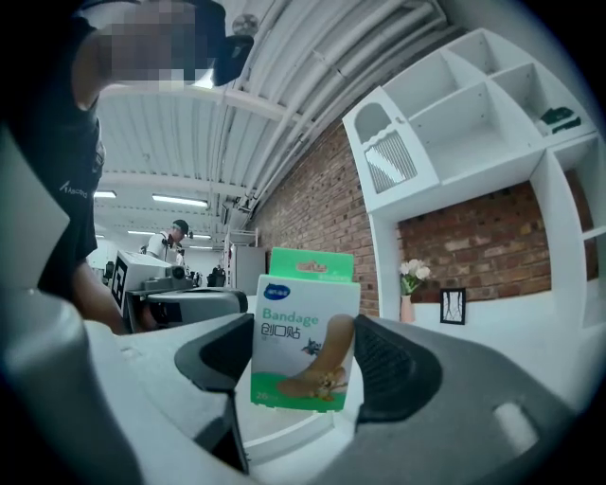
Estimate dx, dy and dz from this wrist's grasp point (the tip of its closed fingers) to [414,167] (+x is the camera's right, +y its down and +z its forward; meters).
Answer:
(0.429, -0.339, 0.319)

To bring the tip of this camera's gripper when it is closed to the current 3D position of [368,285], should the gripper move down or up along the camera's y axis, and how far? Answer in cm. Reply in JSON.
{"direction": "down", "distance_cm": 24.2}

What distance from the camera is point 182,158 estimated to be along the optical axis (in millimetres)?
2022

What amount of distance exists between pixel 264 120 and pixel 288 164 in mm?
741

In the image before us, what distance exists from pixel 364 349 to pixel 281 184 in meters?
2.640

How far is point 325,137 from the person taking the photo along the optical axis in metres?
1.467

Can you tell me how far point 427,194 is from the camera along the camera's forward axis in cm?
42.6

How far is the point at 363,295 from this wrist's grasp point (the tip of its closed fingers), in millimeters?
1005

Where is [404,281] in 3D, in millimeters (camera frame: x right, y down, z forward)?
(490, 185, 592)

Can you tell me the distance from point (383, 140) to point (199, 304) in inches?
32.57

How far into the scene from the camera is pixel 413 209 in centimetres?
56.6

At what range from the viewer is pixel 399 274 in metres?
0.665

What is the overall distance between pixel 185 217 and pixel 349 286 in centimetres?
588.9

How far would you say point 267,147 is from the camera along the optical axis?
5.490 feet

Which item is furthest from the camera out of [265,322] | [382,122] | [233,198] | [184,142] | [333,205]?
[233,198]

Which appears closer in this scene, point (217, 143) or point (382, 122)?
point (382, 122)

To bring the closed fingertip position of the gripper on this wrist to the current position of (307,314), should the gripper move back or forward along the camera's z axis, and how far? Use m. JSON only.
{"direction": "back", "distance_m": 0.020}

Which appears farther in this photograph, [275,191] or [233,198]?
[233,198]

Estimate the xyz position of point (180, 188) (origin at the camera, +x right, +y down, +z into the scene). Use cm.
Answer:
(-300.0, -133.4, 280.2)

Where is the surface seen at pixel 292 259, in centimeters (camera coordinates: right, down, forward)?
(-0.7, 1.2, 10.5)

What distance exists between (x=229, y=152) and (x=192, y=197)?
2066 mm

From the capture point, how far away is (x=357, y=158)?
655mm

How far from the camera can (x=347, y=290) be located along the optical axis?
0.304ft

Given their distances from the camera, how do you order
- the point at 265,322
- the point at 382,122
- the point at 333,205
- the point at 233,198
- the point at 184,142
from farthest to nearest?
the point at 233,198, the point at 184,142, the point at 333,205, the point at 382,122, the point at 265,322

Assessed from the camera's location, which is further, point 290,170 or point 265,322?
point 290,170

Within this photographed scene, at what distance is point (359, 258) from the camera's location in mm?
1015

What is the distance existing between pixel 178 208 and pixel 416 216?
5582mm
